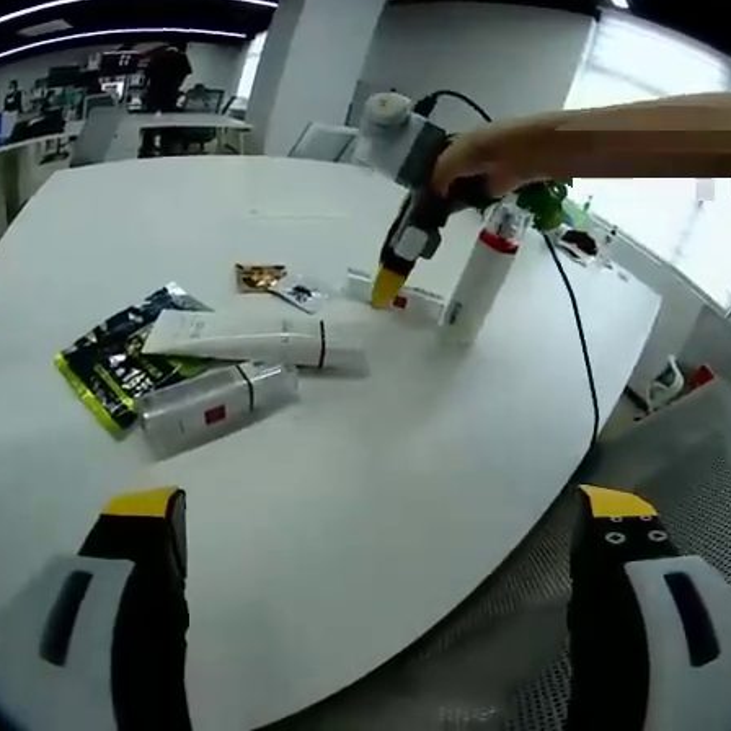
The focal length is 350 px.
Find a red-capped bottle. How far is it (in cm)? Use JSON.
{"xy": [478, 274], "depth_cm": 35.4}
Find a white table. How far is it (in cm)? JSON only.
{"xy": [389, 454], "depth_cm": 24.8}
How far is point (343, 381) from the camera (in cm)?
29.7
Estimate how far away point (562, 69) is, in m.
1.780
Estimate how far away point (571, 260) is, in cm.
107.6
